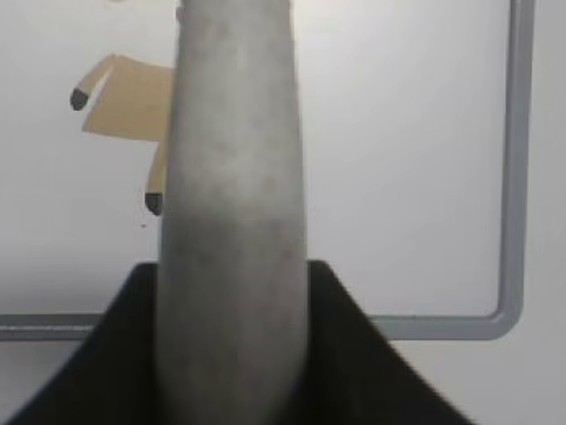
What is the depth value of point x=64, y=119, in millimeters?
238 millimeters
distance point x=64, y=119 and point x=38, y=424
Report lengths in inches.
6.8 inches
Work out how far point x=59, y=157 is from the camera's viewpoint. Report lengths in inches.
9.4 inches
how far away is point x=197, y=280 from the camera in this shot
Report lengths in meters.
0.088 meters
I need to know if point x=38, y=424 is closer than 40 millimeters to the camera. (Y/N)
N
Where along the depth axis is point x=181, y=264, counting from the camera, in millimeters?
89 millimeters
